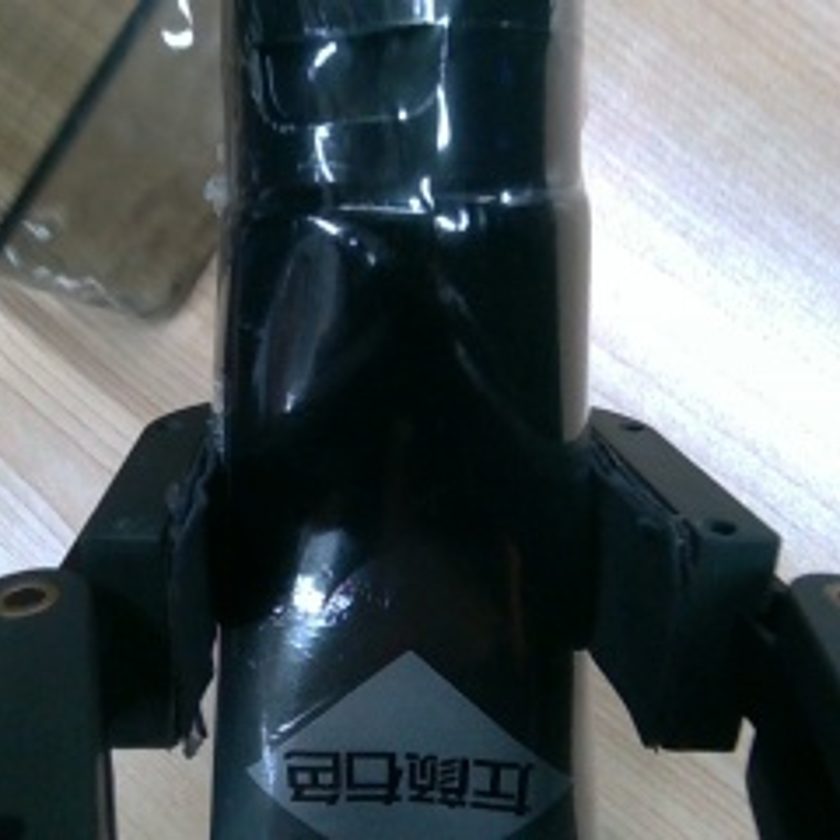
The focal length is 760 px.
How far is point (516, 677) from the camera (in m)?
0.076
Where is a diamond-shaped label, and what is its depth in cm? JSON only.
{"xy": [404, 768], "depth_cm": 7.7}
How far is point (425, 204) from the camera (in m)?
0.072
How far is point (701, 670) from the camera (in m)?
0.072
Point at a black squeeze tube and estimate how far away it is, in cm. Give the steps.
Pixel: (404, 393)
Edges: (218, 420), (582, 420)
Span in the image = 582 - 218 = 364 px
True span ≈ 3.9 cm
Depth = focal length * true span / span in the image = 760 * 3.9 / 364 = 8.1 cm
